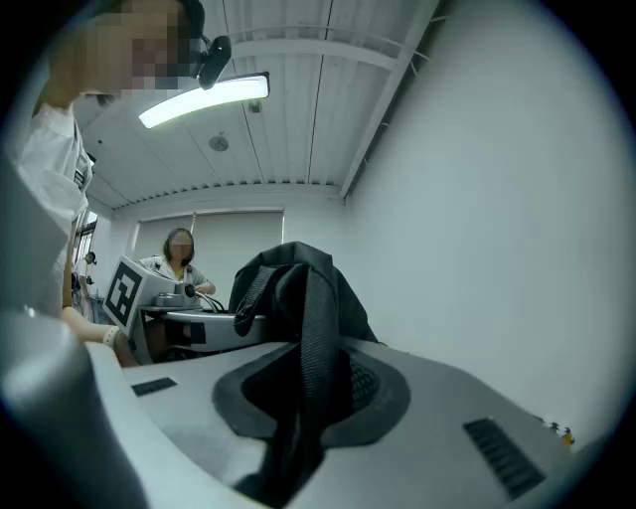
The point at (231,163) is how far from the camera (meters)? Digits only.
1.688
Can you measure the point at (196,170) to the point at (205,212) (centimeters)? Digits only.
73.5
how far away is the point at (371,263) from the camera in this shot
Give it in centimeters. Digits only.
161.0
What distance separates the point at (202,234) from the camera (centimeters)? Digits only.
217.7
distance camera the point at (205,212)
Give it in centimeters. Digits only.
217.1
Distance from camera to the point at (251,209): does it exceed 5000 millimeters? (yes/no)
No
